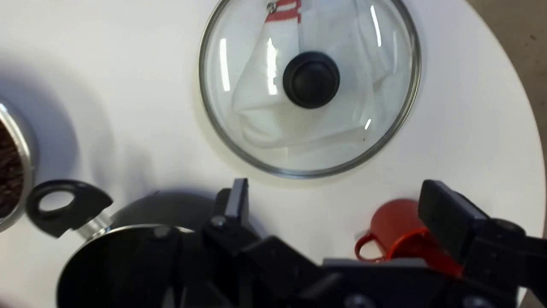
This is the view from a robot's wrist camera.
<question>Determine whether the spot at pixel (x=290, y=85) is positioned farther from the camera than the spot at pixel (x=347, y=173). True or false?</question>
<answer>false</answer>
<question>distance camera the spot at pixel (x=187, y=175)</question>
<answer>approx. 41.7 centimetres</answer>
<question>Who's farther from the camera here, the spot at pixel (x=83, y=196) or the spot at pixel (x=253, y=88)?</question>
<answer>the spot at pixel (x=253, y=88)</answer>
